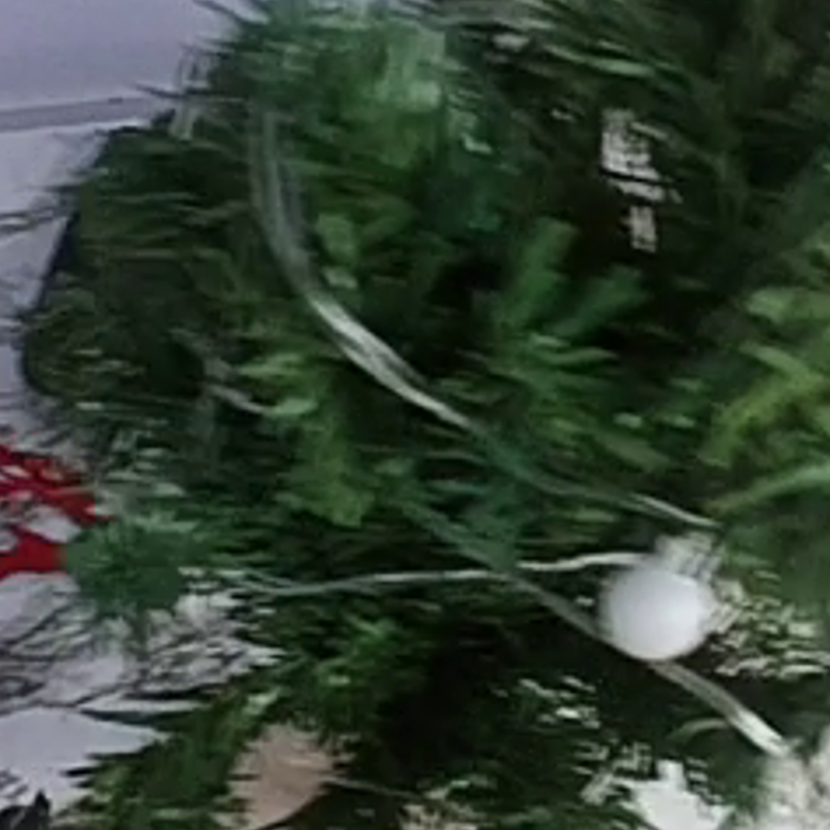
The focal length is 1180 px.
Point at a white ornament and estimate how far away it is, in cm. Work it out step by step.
Position in the image: (660, 611)
Edge pixels: (600, 607), (716, 607)
Apparent span = 716 - 600 = 116 px
Actual span ~ 1.7 cm
Depth = focal length * actual span / apparent span = 1180 * 1.7 / 116 = 17.3 cm
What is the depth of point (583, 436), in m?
0.150
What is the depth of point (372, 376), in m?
0.158
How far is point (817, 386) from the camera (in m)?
0.137
